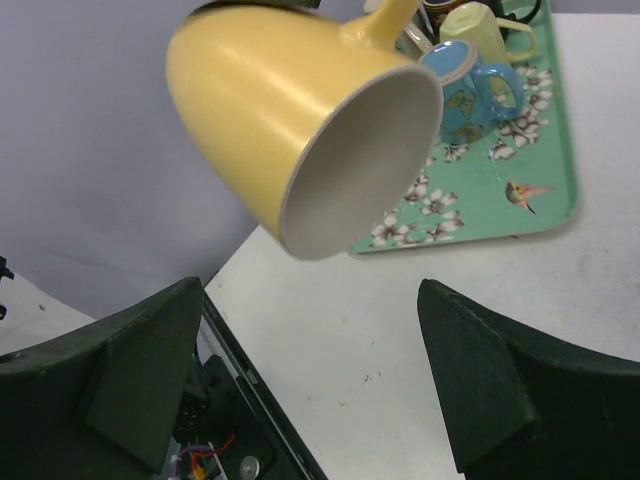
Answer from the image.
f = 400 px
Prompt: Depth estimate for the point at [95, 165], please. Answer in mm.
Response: About 578 mm.

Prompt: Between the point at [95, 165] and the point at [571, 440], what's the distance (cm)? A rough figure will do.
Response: Best guess: 65 cm.

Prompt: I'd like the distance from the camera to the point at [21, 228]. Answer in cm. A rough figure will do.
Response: The point at [21, 228] sits about 56 cm away.

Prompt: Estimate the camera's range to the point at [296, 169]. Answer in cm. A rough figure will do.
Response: About 11 cm.

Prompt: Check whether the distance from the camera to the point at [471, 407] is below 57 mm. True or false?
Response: False.

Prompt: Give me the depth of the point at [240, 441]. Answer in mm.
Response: It's 506 mm away.

